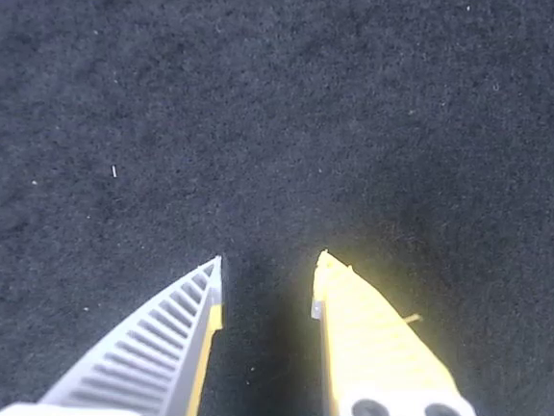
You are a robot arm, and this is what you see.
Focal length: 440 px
Find the depth of the spot at (222, 403). Answer: Roughly 14.0 cm
Find the depth of the spot at (292, 327). Answer: Roughly 14.3 cm
Find the depth of the spot at (509, 347). Answer: Roughly 16.1 cm
Find the depth of the spot at (543, 356). Answer: Roughly 16.4 cm
